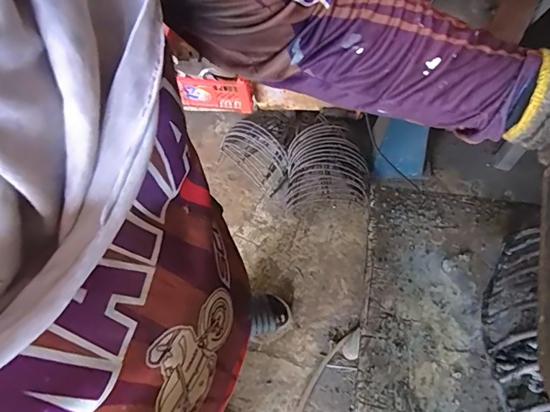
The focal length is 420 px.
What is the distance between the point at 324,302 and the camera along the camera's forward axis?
126.4 cm

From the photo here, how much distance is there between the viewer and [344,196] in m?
1.295

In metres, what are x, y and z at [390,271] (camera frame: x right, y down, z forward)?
(0.107, 0.060, 0.384)

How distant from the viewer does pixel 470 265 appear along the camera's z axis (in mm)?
380

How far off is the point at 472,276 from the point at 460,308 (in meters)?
0.032

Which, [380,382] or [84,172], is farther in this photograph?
[380,382]

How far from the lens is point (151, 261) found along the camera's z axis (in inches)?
10.62

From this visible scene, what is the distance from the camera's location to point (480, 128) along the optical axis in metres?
0.332

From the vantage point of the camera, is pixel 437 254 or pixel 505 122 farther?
pixel 437 254

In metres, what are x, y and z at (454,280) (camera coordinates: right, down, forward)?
(0.165, 0.068, 0.378)

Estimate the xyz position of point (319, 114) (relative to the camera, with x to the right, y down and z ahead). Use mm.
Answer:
(157, -310, 1402)

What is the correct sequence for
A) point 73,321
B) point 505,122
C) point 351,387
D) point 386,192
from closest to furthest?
point 73,321 < point 505,122 < point 386,192 < point 351,387

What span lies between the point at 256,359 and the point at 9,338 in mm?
1113

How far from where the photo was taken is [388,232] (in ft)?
1.301

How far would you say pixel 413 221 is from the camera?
399mm

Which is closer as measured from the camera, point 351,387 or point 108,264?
point 108,264

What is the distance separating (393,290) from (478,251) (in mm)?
91

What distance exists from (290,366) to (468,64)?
1.053 m

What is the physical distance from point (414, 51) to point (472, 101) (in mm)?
63

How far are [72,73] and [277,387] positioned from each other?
45.36 inches

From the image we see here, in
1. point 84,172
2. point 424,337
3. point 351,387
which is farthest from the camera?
point 351,387

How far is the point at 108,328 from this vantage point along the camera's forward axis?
24.4 cm

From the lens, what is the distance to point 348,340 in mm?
1204
